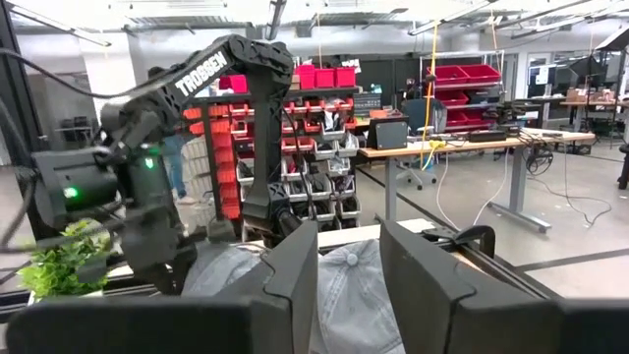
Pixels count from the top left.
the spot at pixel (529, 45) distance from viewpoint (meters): 4.808
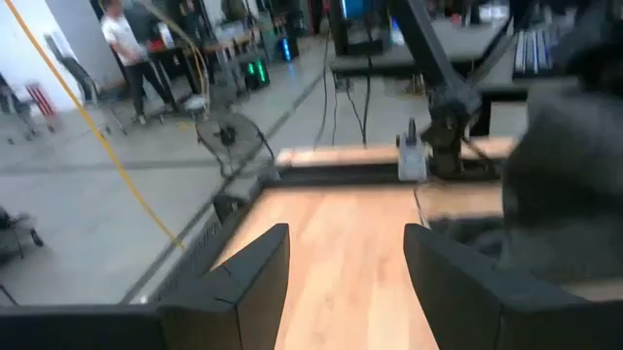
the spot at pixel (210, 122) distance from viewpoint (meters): 2.625
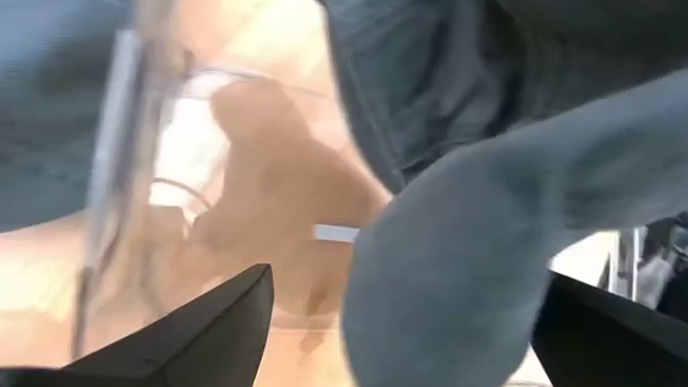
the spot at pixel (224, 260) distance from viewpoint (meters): 0.229
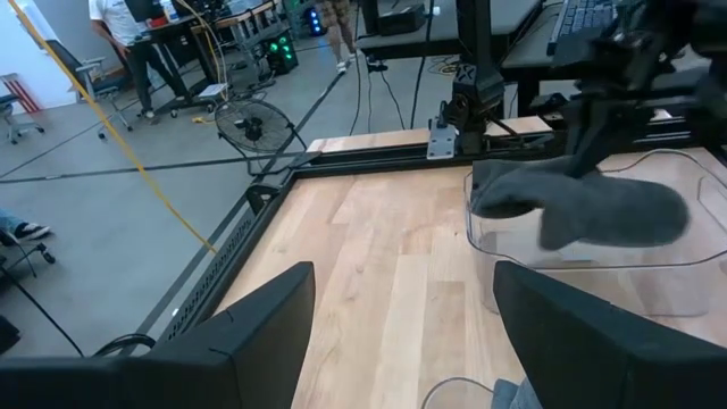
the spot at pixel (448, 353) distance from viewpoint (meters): 0.402
